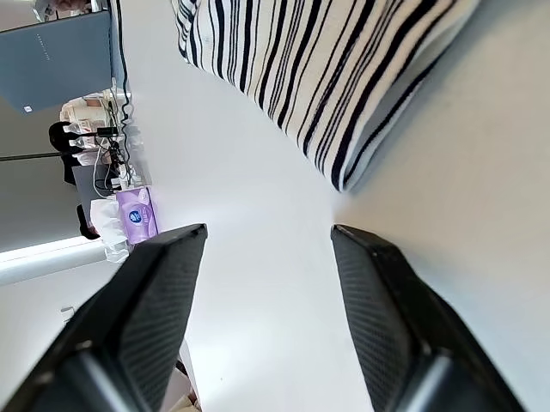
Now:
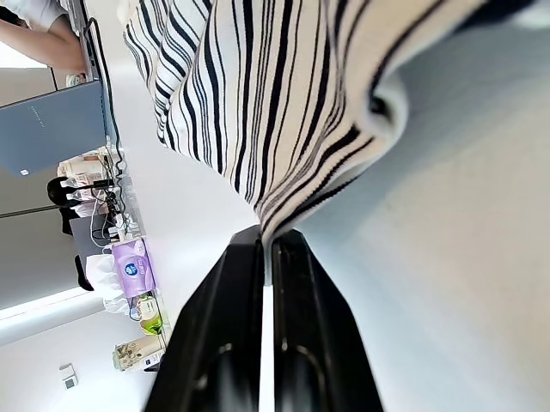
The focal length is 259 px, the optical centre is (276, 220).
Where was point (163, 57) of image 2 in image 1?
out of view
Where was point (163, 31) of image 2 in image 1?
out of view
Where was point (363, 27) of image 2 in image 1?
out of view
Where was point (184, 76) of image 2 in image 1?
out of view
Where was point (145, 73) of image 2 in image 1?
out of view
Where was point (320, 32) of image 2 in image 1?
out of view
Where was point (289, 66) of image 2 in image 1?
out of view
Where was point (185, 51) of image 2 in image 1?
out of view
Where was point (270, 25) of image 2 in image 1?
out of view
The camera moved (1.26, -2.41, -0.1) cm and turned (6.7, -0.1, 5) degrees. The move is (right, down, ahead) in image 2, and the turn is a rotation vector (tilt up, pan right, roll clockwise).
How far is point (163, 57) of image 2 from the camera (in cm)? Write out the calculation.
In image 1: out of view, so can't triangulate
Estimated depth: about 17.0 cm
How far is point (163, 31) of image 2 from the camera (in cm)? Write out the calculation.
In image 1: out of view, so can't triangulate
Estimated depth: about 16.0 cm
